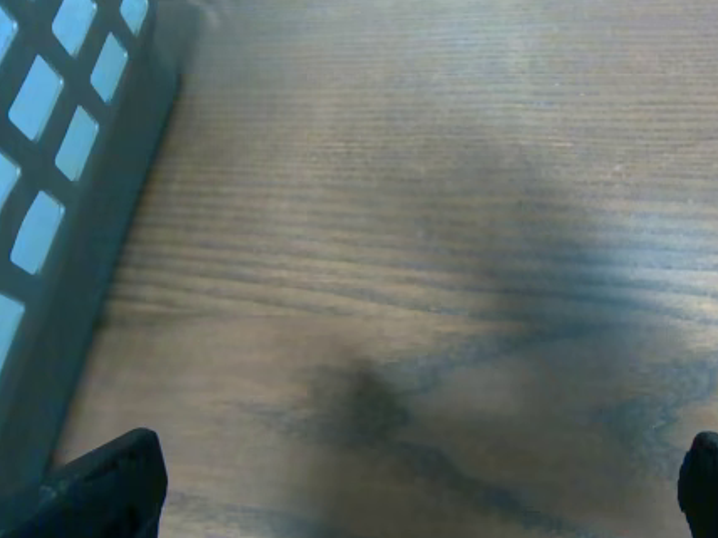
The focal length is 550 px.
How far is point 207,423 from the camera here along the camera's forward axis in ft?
0.636

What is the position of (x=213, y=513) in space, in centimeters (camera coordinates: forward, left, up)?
(18.0, 4.6, -7.9)

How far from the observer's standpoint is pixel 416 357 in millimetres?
187

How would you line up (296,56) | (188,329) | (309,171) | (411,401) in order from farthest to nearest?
(296,56)
(309,171)
(188,329)
(411,401)

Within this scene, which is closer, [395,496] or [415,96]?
[395,496]

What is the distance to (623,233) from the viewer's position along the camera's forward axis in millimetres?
189

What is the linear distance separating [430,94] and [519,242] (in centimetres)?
8.2

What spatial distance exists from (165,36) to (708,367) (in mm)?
289

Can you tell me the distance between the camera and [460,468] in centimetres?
16.8

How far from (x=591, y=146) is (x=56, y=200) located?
19.4cm

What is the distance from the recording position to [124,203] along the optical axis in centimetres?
23.1

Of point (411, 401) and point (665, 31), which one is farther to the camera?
point (665, 31)

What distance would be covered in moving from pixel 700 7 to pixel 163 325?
10.40 inches

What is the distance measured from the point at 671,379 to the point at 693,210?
0.213 ft

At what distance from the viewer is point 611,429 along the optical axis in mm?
162

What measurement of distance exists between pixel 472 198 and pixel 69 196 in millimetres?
143

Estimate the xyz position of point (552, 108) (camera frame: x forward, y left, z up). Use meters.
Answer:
(0.219, -0.081, 0.067)

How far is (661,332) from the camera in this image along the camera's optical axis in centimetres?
17.1

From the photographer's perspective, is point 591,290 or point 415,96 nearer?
point 591,290

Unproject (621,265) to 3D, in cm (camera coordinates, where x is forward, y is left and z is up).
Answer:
(18.3, -9.3, 0.1)

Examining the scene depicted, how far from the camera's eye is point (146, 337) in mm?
214

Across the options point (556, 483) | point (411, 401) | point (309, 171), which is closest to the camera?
point (556, 483)

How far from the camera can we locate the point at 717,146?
19.5 centimetres
